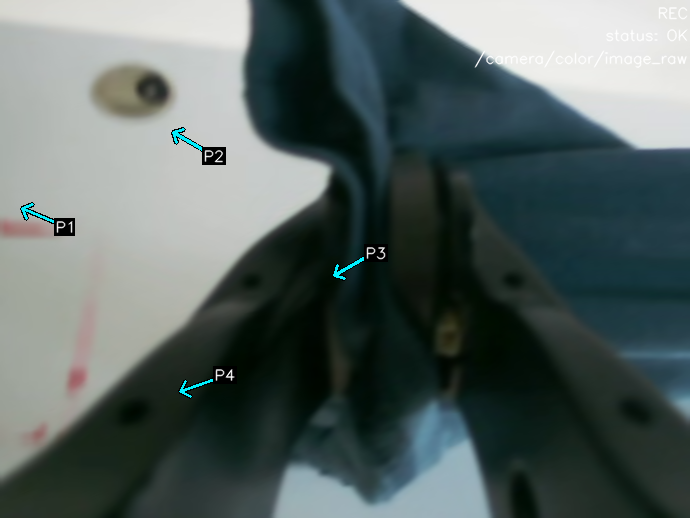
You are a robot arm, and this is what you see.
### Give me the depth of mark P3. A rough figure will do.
0.10 metres

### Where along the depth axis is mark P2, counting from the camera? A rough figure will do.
0.45 metres

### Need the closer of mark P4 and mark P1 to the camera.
mark P4

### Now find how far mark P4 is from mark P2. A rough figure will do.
0.42 metres

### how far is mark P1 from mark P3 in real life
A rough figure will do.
0.37 metres

